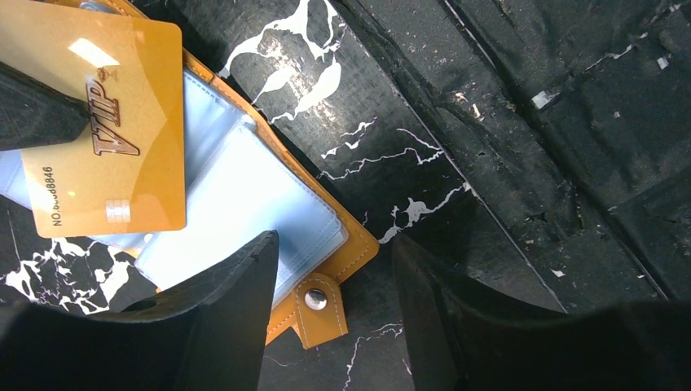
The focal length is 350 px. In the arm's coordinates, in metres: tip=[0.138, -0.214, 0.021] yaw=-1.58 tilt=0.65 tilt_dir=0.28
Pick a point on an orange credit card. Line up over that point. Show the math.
Orange credit card: pixel (107, 178)
Going straight down, the gripper lands at: (333, 240)
Error right in the image ≈ -0.086 m
Error up in the image ≈ 0.027 m
Image right, in the arm's axes = (cos(yaw), sin(yaw)) = (cos(-1.58), sin(-1.58)) = (-0.009, -1.000)
Image up, in the arm's axes = (-sin(yaw), cos(yaw)) = (1.000, -0.009)
Move = error right × image right + error up × image up = -0.086 × (-0.009, -1.000) + 0.027 × (1.000, -0.009) = (0.028, 0.086) m
Goal = tip + move = (0.138, -0.214) + (0.028, 0.086) = (0.166, -0.128) m
Length of the move = √(0.028² + 0.086²) = 0.090 m
Lined up before moving (within 0.02 m)? 0.090 ≥ 0.02, so no
